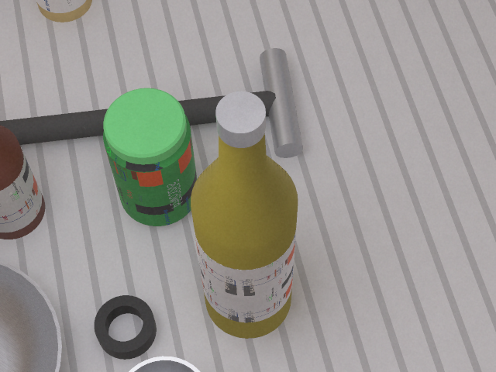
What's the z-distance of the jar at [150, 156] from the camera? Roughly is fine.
Approximately 750 mm.
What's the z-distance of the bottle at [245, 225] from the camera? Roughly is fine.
Approximately 631 mm.
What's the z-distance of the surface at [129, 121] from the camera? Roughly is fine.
Approximately 764 mm.
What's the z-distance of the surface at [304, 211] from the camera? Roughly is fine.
Approximately 865 mm.
